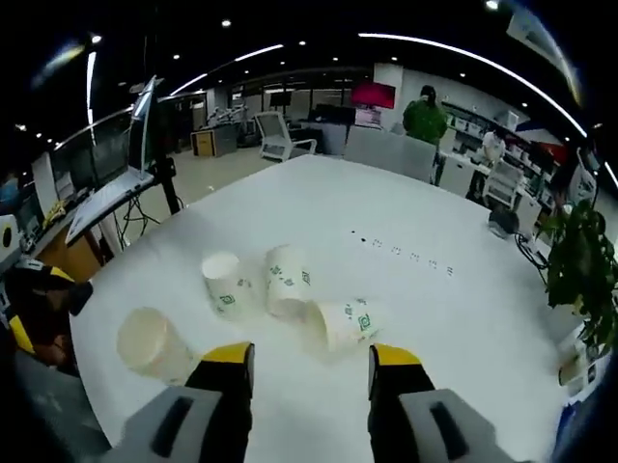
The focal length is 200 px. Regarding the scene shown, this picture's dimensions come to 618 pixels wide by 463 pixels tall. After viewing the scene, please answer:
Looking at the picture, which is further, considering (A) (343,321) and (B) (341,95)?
(B) (341,95)

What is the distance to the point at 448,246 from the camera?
0.412 metres

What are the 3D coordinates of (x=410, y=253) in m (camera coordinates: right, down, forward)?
(0.213, 0.015, 0.390)

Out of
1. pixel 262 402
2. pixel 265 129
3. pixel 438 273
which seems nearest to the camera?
pixel 262 402

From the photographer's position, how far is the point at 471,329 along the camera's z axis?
0.237m

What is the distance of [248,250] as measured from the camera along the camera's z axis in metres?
0.386

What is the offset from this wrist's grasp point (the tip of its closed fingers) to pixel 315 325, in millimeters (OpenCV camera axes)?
(-4, 53, 135)

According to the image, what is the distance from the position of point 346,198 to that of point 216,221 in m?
0.368

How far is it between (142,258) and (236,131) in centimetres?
485.4

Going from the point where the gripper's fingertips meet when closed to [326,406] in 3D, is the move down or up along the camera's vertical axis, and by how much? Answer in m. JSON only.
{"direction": "down", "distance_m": 0.124}

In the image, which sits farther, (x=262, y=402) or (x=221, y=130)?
(x=221, y=130)

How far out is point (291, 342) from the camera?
0.790 feet

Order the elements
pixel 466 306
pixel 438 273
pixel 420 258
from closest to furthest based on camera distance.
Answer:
pixel 466 306, pixel 438 273, pixel 420 258

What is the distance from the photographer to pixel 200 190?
8.153 feet

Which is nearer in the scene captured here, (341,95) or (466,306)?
(466,306)

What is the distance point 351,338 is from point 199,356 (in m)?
0.197

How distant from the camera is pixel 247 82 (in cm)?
413.7

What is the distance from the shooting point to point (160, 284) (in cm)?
30.2

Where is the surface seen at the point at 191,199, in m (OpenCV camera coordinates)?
(-1.540, -0.616, 2.273)

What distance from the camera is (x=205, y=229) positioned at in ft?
1.460

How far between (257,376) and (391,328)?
7.56 inches

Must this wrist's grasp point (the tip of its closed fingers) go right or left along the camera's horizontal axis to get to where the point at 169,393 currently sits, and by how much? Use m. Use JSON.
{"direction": "left", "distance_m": 0.062}

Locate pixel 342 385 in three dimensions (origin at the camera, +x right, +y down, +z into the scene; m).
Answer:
(0.038, 0.164, 0.196)

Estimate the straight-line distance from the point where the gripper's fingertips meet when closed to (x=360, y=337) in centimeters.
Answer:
10.0

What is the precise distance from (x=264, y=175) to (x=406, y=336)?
28.13 inches

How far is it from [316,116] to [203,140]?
264.9 cm

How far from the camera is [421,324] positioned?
25.7 cm
